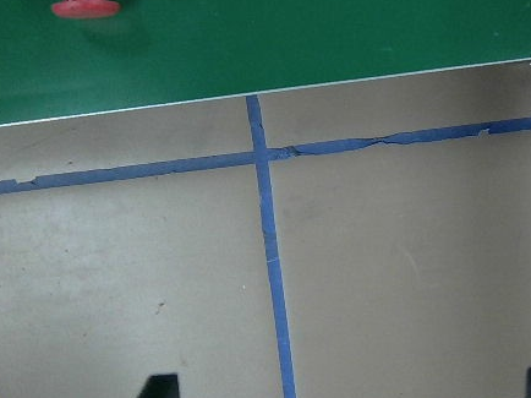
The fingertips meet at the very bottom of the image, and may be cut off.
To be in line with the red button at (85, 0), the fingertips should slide 14.5cm to the left.
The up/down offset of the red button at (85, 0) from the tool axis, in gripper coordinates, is 14.2cm up.
